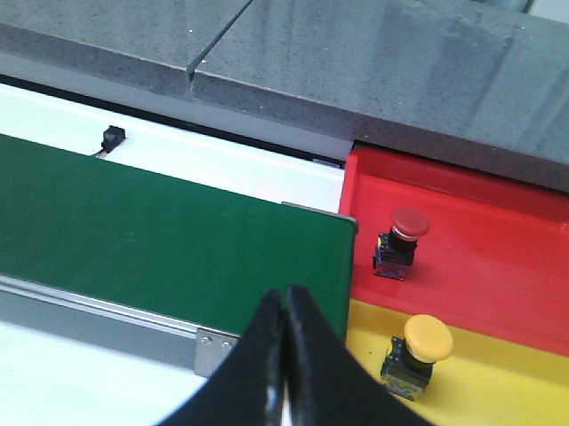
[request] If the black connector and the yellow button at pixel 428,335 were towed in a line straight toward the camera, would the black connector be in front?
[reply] no
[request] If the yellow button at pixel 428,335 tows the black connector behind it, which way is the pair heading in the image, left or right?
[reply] right
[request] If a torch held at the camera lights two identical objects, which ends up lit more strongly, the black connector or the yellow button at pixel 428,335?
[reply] the yellow button
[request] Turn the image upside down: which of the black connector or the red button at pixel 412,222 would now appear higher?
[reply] the red button
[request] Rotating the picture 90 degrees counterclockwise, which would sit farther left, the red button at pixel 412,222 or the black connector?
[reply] the black connector
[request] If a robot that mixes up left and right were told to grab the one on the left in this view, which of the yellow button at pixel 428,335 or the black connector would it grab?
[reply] the yellow button
